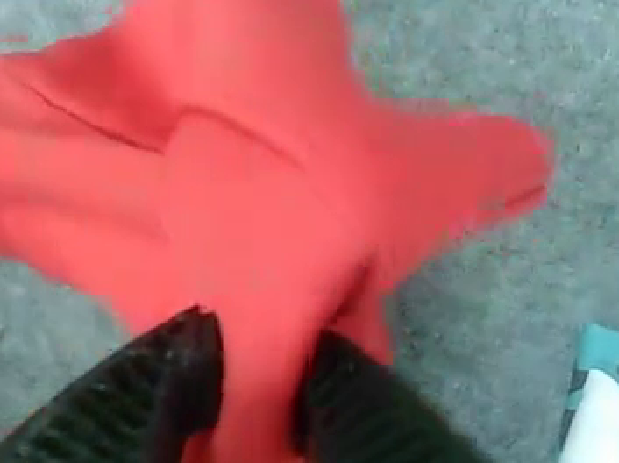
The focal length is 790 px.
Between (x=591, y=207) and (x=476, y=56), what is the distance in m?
0.06

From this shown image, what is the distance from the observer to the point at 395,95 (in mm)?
267

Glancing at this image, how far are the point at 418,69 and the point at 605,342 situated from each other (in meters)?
0.11

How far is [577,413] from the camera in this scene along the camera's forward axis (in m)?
0.25

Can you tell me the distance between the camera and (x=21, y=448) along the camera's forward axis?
0.10 meters

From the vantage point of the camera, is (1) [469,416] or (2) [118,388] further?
(1) [469,416]

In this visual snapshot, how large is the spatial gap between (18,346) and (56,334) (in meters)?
0.01

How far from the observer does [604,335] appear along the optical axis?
0.26 m

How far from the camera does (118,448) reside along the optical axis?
0.10 metres

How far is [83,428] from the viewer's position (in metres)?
0.10

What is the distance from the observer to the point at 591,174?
27.2 cm

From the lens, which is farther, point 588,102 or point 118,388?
point 588,102

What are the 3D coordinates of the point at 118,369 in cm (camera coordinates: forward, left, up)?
(11.8, 2.9, -2.1)

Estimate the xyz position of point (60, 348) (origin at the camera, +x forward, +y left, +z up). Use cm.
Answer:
(25.1, 7.9, -3.7)

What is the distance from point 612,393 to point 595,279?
0.04 m

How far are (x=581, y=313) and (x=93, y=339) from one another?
0.16 meters

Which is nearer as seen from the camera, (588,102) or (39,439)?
(39,439)

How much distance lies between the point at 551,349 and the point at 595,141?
0.07 meters

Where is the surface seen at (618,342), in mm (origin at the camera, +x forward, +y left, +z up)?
(257, -97, -35)

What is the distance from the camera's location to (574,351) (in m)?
0.27

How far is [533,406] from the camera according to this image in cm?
26.6
